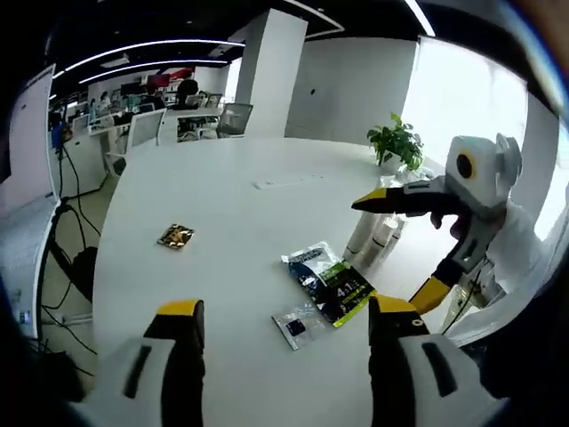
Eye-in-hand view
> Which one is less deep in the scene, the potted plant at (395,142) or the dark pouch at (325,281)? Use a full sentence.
Of the two, the potted plant at (395,142) and the dark pouch at (325,281), the one nearest the camera is the dark pouch.
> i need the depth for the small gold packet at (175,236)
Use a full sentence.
The distance from the camera to the small gold packet at (175,236) is 0.321 m.
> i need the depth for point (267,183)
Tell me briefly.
From the lens, point (267,183) is about 0.567 m away.
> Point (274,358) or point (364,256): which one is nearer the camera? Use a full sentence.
Out of point (274,358) and point (364,256), closest to the camera is point (274,358).
